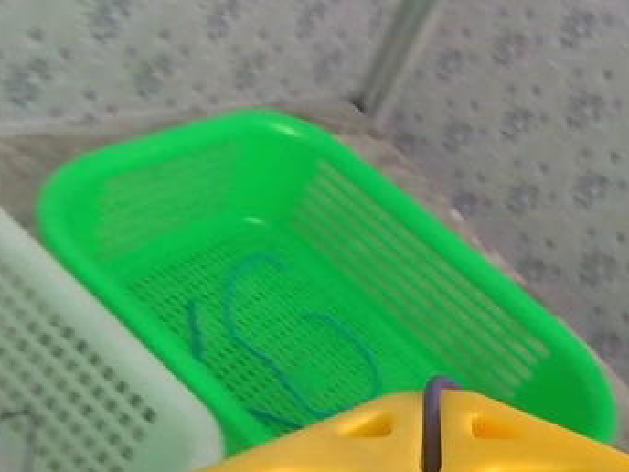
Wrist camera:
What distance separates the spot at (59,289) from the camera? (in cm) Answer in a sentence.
From the lens, the spot at (59,289) is about 40.2 cm away.
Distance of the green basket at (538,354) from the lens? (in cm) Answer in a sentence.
From the viewpoint of this photo, the green basket at (538,354) is 54.5 cm away.
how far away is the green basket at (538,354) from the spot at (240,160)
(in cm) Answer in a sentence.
The segment joining the spot at (240,160) and the green basket at (538,354) has a length of 28.6 cm.
